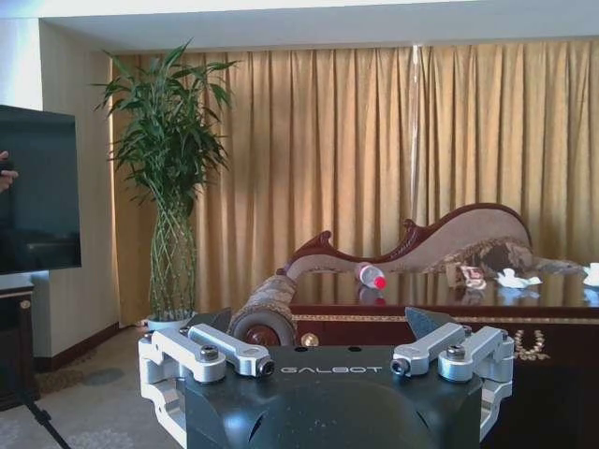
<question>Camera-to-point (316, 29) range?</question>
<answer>The depth is 2.54 m.</answer>
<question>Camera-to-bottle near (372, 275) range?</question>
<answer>The depth is 1.10 m.</answer>
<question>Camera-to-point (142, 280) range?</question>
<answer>The depth is 3.18 m.</answer>
